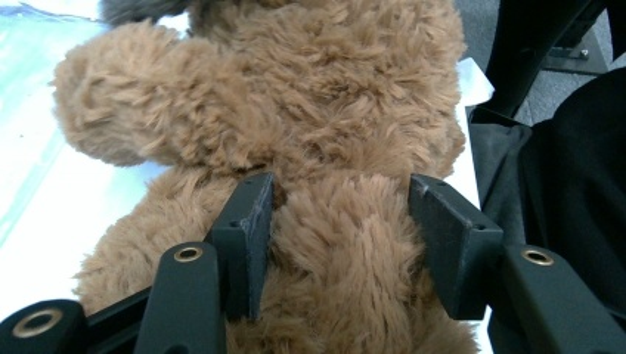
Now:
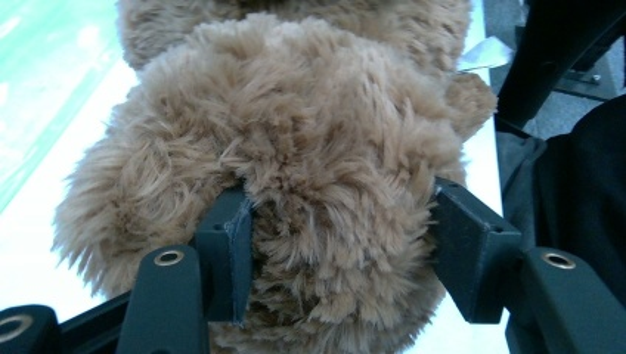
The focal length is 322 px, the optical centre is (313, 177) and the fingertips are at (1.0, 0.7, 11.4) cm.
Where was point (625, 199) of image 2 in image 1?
[607, 182]
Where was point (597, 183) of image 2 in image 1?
[580, 168]
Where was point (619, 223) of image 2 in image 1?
[603, 207]
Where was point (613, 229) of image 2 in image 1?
[598, 213]
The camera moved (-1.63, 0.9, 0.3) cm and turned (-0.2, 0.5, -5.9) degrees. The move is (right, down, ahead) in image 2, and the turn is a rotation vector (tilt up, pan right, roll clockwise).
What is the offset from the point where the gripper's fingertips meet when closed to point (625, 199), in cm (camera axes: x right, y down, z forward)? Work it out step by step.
Match in image 1: (607, 182)
Lens distortion: small
With the camera's turn undone = (607, 182) rotated by (0.2, -0.5, 5.9) degrees = (600, 211)
Parallax in x = 600 - 625 = -25 px
Pixels from centre = 600 - 313 = 287 px
Depth = (focal length * move right - pixels from centre * move ahead) / parallax = (322 * (-1.63) - 287 * 0.3) / (-25) = (-524.86 - 86.1) / (-25) = -610.96 / (-25) = 24.4 cm
Right of the camera ~ 23.9 cm
Down from the camera ~ 1.7 cm
Offset = (right, down, depth) - fingertips = (23.9, 1.7, 24.4) - (1.0, 0.7, 11.4) = (22.9, 1.0, 13.0) cm
Between the fingers? no
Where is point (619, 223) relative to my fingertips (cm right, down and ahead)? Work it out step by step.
Match in image 1: (603, 207)
Lens distortion: small
With the camera's turn undone = (603, 207) rotated by (0.2, -0.5, 5.9) degrees = (593, 235)
Parallax in x = 593 - 619 = -26 px
Pixels from centre = 593 - 313 = 280 px
Depth = (focal length * move right - pixels from centre * move ahead) / parallax = (322 * (-1.63) - 280 * 0.3) / (-26) = (-524.86 - 84) / (-26) = -608.86 / (-26) = 23.4 cm
Right of the camera ~ 22.5 cm
Down from the camera ~ 3.4 cm
Offset = (right, down, depth) - fingertips = (22.5, 3.4, 23.4) - (1.0, 0.7, 11.4) = (21.5, 2.7, 12.0) cm
Between the fingers? no
